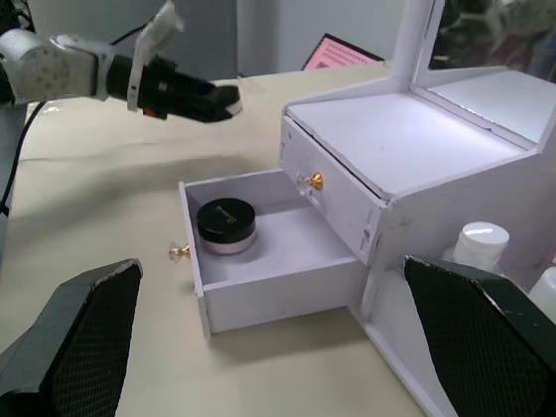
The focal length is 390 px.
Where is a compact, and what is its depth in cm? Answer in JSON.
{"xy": [225, 220], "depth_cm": 34.2}
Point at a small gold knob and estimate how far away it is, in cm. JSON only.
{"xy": [314, 181], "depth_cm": 30.0}
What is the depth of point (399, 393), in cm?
26.1
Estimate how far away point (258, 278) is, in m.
0.265
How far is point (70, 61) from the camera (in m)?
0.389
